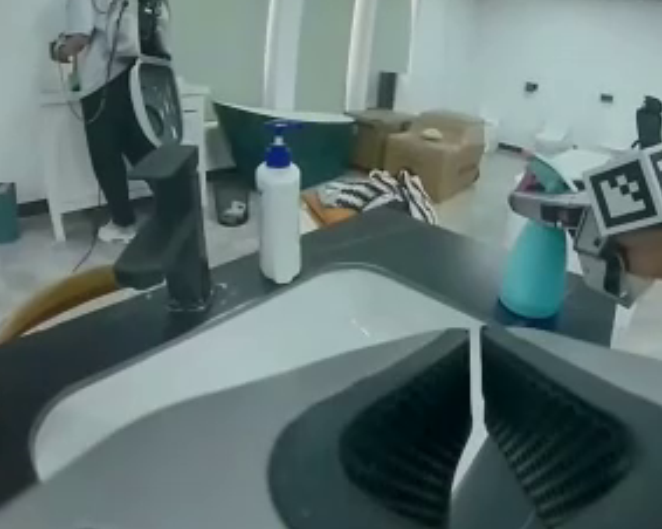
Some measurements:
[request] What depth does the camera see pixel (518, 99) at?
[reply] 3.98 meters
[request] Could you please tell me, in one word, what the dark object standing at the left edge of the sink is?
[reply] Faucet
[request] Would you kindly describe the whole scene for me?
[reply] The view looks over a white sink set in a dark counter, with a black faucet, a white bottle with a blue pump and a teal spray bottle around it. Behind the counter are a dark green bathtub, cardboard boxes and a striped cloth on the floor. A person in dark trousers stands at the upper left, and gripper parts are visible in the foreground and at the right.
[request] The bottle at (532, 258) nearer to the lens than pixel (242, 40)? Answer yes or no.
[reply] yes
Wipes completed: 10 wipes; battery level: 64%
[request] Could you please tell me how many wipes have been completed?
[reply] 10 wipes
